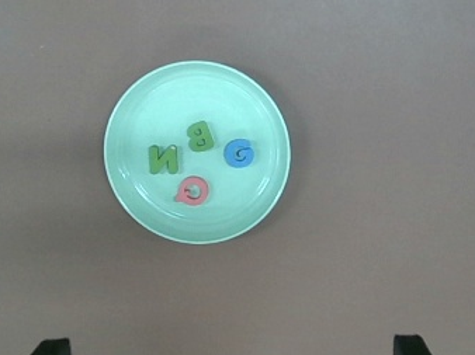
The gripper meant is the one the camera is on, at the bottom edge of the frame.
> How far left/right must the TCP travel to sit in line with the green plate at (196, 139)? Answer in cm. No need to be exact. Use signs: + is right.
-6
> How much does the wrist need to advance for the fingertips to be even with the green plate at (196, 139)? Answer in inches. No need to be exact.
17
